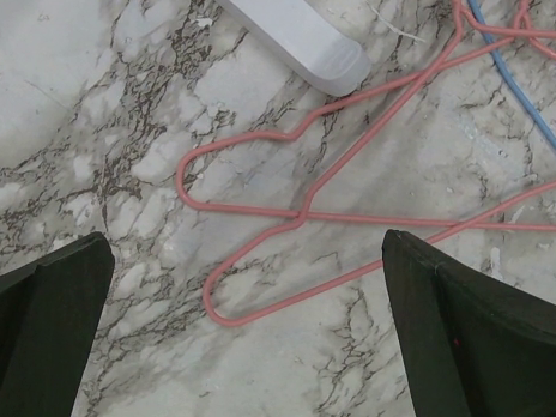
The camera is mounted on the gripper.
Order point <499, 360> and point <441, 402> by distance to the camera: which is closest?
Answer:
In the depth comparison of point <499, 360> and point <441, 402>, the closer one is point <499, 360>.
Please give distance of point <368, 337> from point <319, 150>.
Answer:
Taking depth into account, point <368, 337> and point <319, 150> are 117 millimetres apart.
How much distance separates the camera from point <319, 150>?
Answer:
The camera is separated from point <319, 150> by 282 millimetres.
